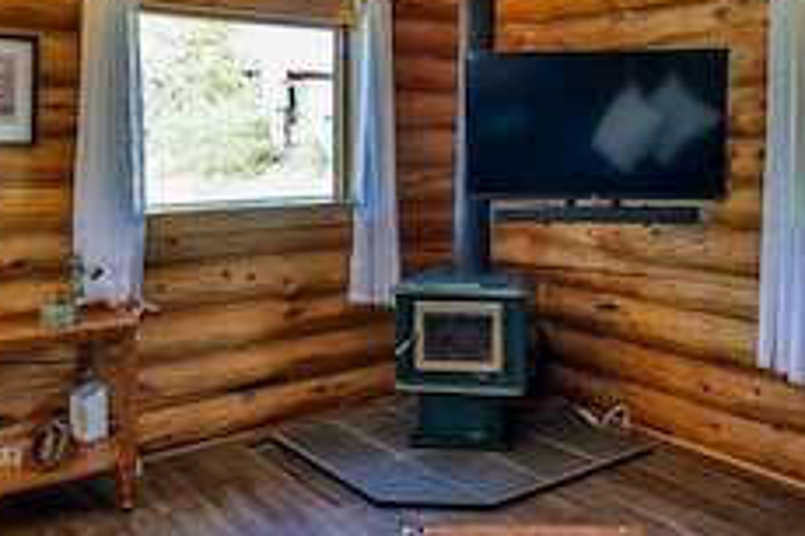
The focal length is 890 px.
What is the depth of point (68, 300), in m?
3.685
